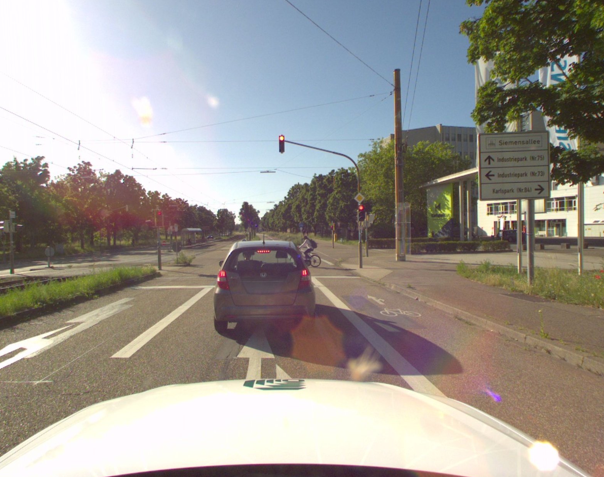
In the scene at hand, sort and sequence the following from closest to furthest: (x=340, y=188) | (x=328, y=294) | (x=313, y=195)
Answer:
(x=328, y=294)
(x=340, y=188)
(x=313, y=195)

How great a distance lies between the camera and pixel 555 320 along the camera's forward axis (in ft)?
22.0

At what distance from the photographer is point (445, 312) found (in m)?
8.01

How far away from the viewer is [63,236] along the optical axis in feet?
182

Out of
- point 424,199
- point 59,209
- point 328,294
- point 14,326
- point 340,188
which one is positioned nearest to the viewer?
point 14,326

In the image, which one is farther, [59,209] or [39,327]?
[59,209]

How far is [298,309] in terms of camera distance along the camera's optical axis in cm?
583

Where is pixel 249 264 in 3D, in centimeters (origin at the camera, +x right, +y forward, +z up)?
(-108, 744, -53)

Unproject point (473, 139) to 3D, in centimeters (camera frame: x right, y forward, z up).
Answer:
(461, 1060, 264)

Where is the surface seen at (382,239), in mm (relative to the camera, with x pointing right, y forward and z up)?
(9245, 44609, -53)

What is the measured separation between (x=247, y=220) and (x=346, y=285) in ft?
148

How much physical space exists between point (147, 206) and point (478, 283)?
7488 cm

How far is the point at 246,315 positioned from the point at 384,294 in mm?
5732

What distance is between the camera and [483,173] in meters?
10.6

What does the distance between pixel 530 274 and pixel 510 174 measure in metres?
5.34

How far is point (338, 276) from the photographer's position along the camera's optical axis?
1546 centimetres

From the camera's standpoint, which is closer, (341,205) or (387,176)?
(341,205)

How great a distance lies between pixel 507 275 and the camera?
556 inches

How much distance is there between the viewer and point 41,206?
161 ft

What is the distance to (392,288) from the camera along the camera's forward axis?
11809 mm

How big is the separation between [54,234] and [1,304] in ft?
201

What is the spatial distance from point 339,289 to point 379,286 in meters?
1.56

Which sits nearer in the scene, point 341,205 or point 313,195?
point 341,205
